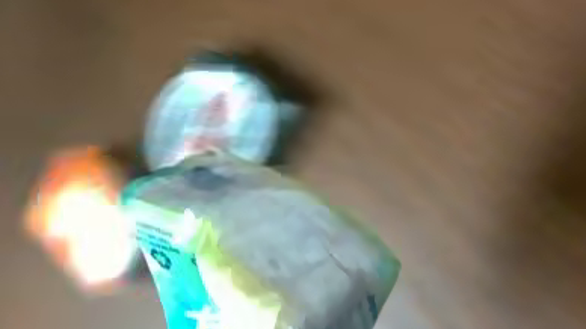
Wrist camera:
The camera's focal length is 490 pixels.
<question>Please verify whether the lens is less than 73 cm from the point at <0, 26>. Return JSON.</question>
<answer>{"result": true}</answer>
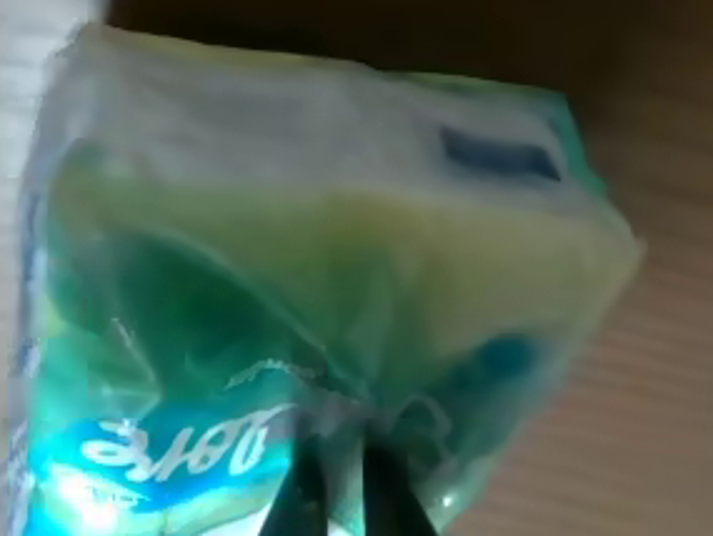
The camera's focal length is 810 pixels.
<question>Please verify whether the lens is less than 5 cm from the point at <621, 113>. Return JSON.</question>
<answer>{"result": false}</answer>
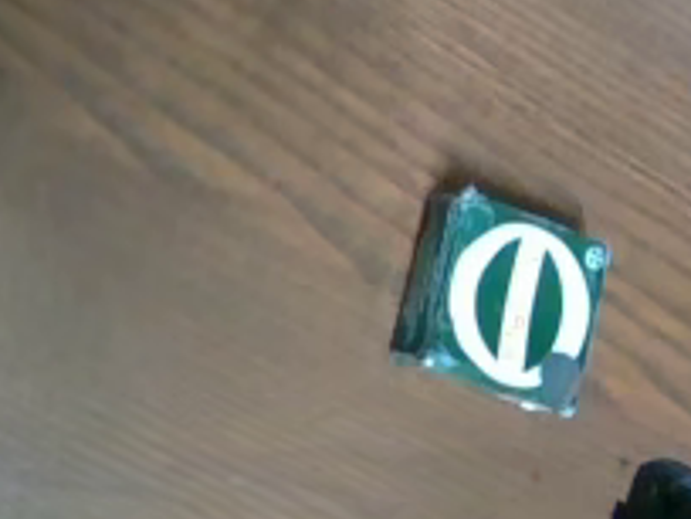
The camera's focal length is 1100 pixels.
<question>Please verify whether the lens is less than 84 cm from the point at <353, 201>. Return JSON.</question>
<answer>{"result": true}</answer>
